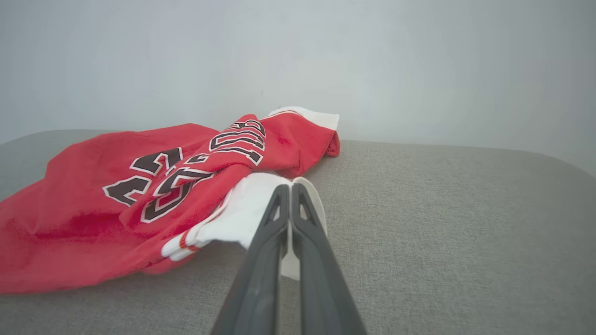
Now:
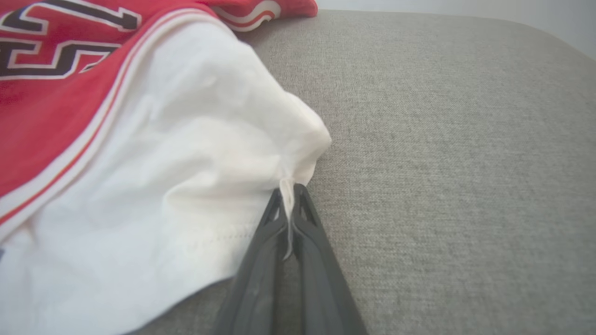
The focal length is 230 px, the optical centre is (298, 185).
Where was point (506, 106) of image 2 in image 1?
[545, 300]
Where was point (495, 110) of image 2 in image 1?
[535, 308]
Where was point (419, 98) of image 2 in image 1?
[464, 289]
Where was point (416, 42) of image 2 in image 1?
[454, 209]
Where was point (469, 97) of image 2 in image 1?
[510, 289]
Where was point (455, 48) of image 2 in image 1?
[491, 217]
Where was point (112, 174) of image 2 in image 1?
out of view
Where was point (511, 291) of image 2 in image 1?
out of view
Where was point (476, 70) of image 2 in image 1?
[513, 250]
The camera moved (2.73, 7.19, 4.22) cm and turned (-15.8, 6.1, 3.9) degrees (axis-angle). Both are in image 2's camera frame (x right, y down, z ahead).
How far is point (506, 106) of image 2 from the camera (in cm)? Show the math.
Match in image 1: (545, 300)
Lens distortion: too large to triangulate
Depth by eye ≈ 13.7 cm
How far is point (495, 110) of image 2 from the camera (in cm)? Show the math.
Match in image 1: (535, 308)
Lens distortion: too large to triangulate
Depth by eye ≈ 13.4 cm
